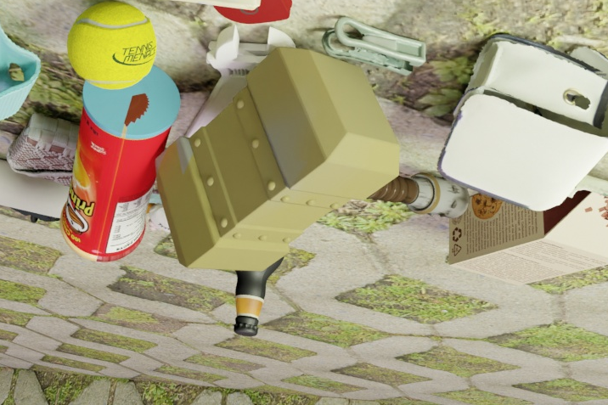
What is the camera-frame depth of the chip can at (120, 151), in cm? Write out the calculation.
Opposite edges: (152, 66), (117, 259)
Physical size across the line of sight: about 18.1 cm
Size in pixels = sqrt((152 - 117)^2 + (259 - 66)^2) = 196 px
Focal length: about 780 px
Distance = focal length * physical size / size in pixels = 780 * 18.1 / 196 = 72.0 cm
